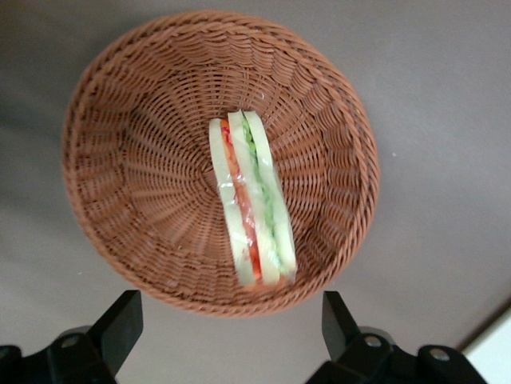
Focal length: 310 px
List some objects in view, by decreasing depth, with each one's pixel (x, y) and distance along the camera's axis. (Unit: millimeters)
1. brown wicker basket: [139, 177]; 330 mm
2. wrapped sandwich: [258, 222]; 237 mm

